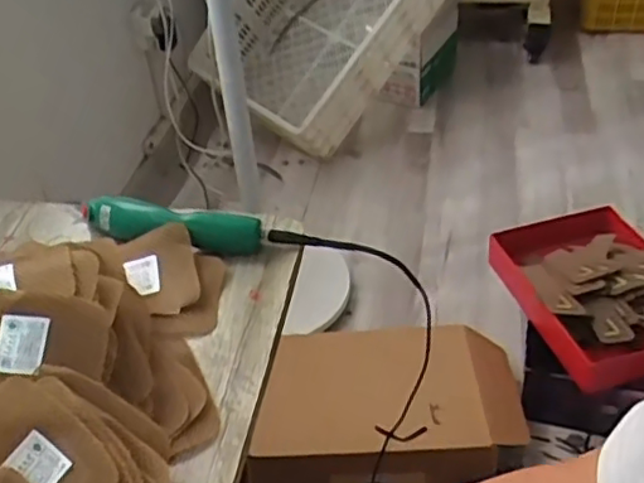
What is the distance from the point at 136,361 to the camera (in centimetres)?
61.1

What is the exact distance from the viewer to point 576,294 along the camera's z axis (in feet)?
3.79

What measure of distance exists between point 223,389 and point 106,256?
0.18m

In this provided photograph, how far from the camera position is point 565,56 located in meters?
2.34

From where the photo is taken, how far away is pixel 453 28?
7.478 ft

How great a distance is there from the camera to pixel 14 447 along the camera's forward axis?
537mm

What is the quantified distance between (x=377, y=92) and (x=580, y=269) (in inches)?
37.38

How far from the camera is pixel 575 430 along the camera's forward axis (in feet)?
4.00

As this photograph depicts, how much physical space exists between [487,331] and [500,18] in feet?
4.44

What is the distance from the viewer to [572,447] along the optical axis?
1206 millimetres

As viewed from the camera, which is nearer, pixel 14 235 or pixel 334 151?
pixel 14 235

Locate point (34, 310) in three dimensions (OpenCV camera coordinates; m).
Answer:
(-0.235, 0.057, 0.596)

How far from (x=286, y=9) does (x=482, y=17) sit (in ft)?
2.19

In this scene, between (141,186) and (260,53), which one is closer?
(141,186)

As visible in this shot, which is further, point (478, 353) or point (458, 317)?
point (458, 317)

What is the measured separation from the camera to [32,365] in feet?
1.91

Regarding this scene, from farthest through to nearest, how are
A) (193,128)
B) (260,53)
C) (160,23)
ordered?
(260,53), (193,128), (160,23)

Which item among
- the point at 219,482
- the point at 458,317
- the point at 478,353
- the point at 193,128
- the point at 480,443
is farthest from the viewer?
the point at 193,128

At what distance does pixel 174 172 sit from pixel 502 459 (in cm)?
114.7

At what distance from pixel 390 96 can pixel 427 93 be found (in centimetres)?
10.4

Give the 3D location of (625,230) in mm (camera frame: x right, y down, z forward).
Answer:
(543, -20, 1319)

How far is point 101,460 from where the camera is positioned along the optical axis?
528mm

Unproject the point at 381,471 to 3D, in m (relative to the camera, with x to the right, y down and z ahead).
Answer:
(0.089, 0.344, 1.098)
